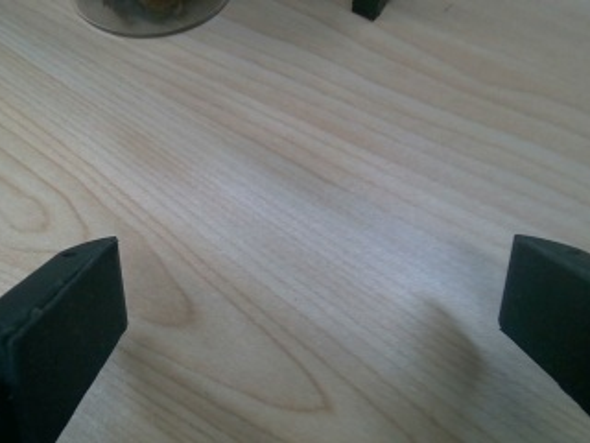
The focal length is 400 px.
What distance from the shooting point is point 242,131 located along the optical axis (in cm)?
12.8

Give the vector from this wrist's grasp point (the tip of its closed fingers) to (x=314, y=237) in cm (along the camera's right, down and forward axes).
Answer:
(0.3, -0.2, 0.2)

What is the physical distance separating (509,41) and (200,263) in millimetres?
142

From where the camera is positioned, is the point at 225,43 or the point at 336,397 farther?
the point at 225,43

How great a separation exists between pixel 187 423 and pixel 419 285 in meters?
0.069

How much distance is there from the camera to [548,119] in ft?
0.462

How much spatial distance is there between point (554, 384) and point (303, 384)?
0.207ft

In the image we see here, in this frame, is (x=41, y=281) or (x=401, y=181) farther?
(x=401, y=181)

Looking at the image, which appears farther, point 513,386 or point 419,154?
point 419,154

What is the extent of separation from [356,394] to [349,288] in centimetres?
2.6

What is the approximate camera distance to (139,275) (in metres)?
0.105

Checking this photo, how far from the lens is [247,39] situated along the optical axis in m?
0.145

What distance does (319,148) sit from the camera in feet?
0.419

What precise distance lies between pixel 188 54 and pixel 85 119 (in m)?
0.043

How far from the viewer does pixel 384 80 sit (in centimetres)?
14.2

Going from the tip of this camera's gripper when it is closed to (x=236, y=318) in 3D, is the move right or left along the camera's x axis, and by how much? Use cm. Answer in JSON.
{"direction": "left", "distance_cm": 1.7}

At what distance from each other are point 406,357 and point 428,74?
98mm

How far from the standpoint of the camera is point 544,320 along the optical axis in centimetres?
7.7

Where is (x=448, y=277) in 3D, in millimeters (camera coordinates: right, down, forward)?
(42, 16, 113)

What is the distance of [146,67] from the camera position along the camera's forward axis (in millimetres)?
136

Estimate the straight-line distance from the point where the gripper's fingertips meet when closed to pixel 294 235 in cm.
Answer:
0.4

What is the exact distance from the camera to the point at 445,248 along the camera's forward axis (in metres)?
0.117

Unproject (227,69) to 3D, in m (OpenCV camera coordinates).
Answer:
(-0.024, -0.053, 0.139)

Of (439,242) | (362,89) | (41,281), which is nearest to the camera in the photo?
(41,281)

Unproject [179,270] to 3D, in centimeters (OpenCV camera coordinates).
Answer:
(-3.1, 1.3, 10.7)

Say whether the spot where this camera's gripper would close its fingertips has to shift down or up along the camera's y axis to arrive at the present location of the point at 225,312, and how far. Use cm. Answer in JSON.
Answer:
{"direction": "down", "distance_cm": 1.7}

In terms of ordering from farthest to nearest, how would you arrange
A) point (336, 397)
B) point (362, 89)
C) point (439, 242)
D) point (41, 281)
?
point (362, 89) → point (439, 242) → point (336, 397) → point (41, 281)
